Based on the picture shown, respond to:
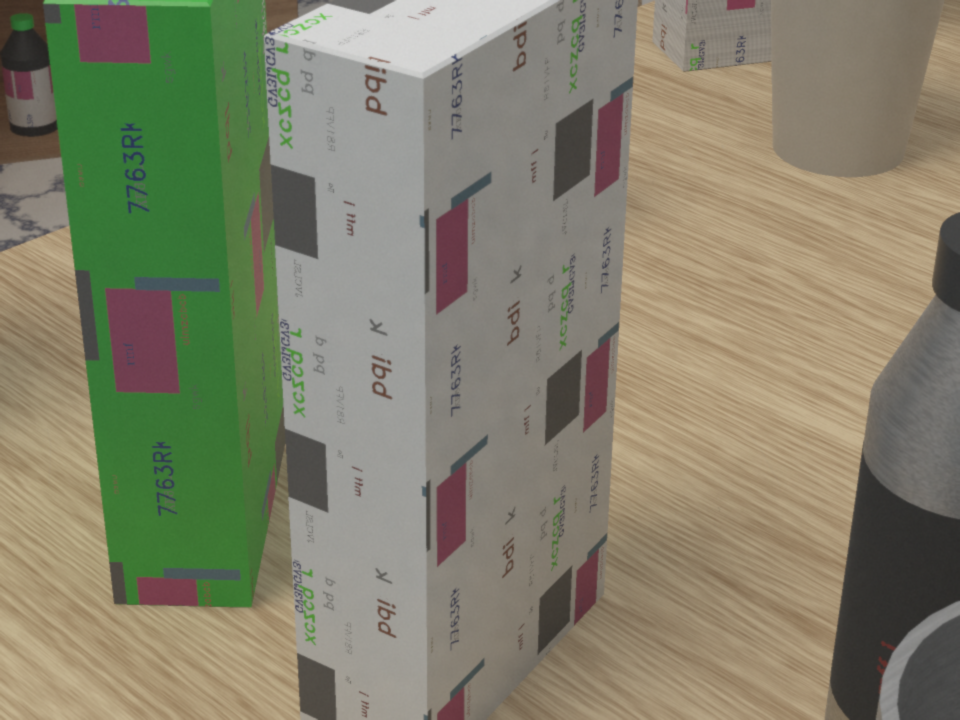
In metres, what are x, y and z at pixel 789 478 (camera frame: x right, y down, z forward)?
(0.096, 0.037, 0.574)

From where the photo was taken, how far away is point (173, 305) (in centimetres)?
46.7

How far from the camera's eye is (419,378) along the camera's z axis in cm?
39.9

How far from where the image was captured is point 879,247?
70.5 centimetres

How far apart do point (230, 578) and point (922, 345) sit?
0.20 m

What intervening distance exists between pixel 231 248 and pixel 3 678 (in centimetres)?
13.2

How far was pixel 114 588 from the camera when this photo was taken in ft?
1.69

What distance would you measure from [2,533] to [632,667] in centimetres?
19.0

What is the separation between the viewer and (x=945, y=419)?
40.6 centimetres

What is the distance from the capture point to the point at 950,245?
39.9 cm

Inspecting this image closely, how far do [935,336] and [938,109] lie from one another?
43.4cm

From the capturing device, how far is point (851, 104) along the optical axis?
737 millimetres

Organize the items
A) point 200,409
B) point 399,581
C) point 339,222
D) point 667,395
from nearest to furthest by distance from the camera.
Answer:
point 339,222 < point 399,581 < point 200,409 < point 667,395

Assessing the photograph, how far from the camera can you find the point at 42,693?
0.49 meters

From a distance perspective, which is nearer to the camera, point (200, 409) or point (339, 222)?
point (339, 222)

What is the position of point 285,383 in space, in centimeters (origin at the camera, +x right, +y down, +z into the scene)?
(-4.4, 0.5, 42.3)

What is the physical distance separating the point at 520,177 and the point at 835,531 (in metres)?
0.20

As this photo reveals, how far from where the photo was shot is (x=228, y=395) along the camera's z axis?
48.0 centimetres

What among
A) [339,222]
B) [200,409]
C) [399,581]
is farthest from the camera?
[200,409]

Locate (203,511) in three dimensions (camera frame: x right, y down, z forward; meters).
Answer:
(-0.074, 0.041, 0.500)

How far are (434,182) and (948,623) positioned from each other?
0.436 ft

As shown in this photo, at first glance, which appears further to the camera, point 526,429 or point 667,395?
point 667,395
